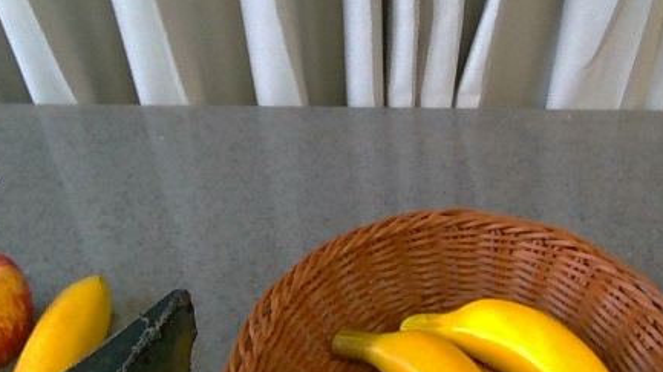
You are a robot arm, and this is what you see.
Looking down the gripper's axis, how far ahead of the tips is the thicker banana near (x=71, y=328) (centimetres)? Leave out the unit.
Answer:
19.0
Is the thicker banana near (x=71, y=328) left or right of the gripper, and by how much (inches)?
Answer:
8.0 to the left
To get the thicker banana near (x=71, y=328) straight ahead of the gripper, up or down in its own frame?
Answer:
down
